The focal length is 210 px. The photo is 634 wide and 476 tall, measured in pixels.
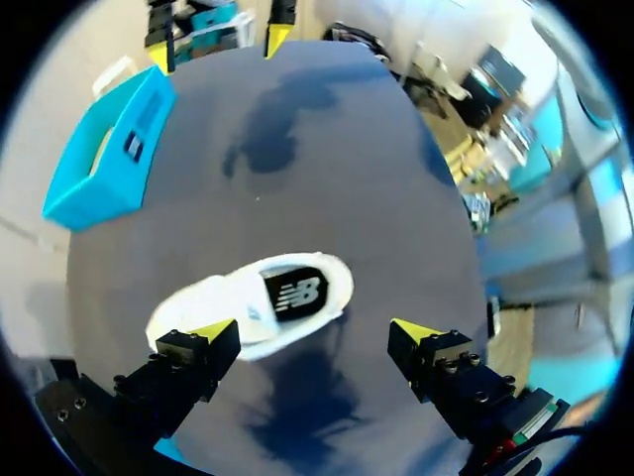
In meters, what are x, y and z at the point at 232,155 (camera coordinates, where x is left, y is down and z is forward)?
(0.152, -0.160, 0.338)

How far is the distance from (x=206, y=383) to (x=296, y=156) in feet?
1.159

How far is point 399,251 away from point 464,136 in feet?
7.116

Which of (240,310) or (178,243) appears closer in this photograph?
(240,310)

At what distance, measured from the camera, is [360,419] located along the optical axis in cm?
23.9

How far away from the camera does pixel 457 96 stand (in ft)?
3.826

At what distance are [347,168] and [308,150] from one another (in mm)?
77

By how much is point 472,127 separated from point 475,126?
43 mm

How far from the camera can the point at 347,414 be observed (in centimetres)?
24.1

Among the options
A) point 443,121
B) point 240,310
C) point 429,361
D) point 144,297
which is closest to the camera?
point 429,361

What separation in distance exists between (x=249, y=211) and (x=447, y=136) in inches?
79.71

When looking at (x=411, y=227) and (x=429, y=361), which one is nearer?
(x=429, y=361)

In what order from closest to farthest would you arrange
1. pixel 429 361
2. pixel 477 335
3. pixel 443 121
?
1. pixel 429 361
2. pixel 477 335
3. pixel 443 121

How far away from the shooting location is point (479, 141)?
1516 mm

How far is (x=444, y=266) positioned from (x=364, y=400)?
10.21 inches

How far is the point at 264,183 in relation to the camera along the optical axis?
327 millimetres

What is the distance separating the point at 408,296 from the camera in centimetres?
29.8

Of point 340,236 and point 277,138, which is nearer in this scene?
point 340,236

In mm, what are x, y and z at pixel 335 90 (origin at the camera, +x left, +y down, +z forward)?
(-49, -370, 411)

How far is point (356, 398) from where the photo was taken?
0.250 meters

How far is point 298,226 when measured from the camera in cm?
31.2

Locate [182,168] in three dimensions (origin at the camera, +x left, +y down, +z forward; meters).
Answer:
(0.254, -0.143, 0.325)

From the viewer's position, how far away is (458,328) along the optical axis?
289 mm
